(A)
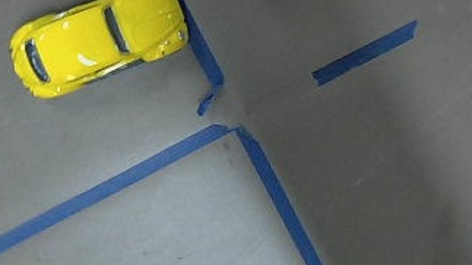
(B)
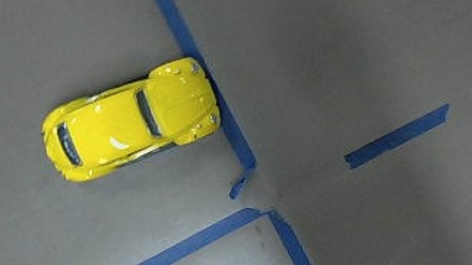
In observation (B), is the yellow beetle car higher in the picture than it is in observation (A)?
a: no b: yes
a
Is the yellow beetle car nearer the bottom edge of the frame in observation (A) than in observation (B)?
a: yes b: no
b
